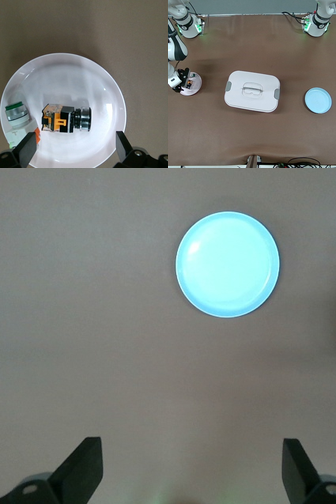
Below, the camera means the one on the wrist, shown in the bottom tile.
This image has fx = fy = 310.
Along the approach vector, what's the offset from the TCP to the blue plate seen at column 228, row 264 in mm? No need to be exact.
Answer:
415 millimeters
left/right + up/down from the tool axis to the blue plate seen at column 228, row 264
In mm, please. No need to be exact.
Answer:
42 millimeters to the right, 166 millimeters up
